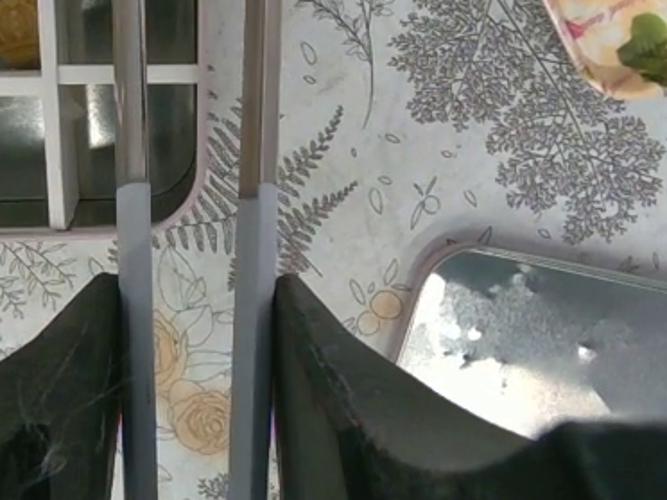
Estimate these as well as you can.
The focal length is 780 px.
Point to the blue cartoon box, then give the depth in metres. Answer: I can't see the blue cartoon box here.
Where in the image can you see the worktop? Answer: <438, 115>
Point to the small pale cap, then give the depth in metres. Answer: I can't answer that: there isn't a small pale cap in the photo.
